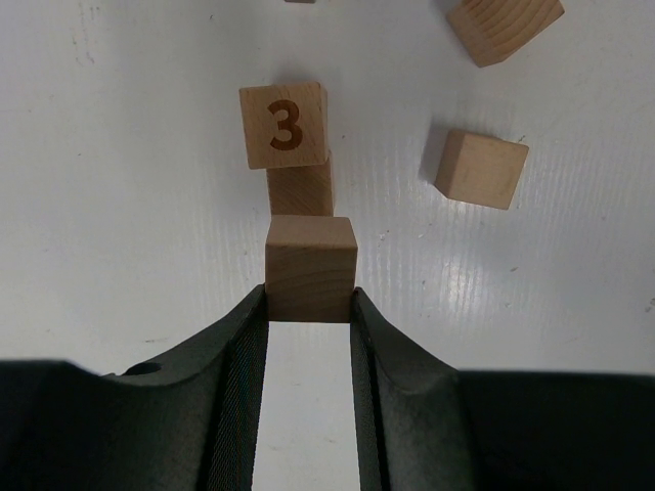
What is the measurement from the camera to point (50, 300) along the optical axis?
0.809 ft

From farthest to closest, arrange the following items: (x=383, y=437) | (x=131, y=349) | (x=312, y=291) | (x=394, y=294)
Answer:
1. (x=131, y=349)
2. (x=394, y=294)
3. (x=312, y=291)
4. (x=383, y=437)

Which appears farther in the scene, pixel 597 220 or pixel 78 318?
pixel 78 318

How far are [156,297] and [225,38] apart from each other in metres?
0.15

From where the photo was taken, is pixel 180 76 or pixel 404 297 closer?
pixel 180 76

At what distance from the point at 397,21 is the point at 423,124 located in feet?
0.16

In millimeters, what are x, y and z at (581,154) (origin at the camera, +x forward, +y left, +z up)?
(202, -130, 47)

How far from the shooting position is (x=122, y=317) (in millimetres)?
248

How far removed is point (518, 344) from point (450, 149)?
0.423ft

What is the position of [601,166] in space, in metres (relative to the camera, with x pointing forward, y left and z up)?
(0.204, -0.141, 0.042)

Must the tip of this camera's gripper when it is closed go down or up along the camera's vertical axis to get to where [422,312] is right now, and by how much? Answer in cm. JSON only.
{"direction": "down", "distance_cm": 2.0}

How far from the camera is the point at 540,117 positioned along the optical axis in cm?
19.7

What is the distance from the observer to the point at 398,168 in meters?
0.21

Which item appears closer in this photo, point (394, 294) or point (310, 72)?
point (310, 72)

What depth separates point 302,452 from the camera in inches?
10.89

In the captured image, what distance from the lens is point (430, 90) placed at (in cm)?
19.6

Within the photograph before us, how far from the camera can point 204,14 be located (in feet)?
0.62

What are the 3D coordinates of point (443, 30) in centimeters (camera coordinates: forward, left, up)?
(18.7, -5.5, 10.3)

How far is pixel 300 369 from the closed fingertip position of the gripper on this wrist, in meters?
0.12

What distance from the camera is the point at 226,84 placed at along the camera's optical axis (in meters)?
0.20

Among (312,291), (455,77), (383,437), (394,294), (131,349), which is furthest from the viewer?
(131,349)

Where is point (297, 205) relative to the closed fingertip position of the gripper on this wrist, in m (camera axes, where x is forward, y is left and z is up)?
(0.039, 0.008, 0.038)

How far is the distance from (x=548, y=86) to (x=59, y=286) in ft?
0.96

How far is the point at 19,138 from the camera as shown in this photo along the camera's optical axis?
0.21m

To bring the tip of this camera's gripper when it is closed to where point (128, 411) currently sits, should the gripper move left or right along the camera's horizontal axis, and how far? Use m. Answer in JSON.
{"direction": "left", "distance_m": 0.018}

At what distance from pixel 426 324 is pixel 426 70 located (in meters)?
0.14

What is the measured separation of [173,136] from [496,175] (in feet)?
0.53
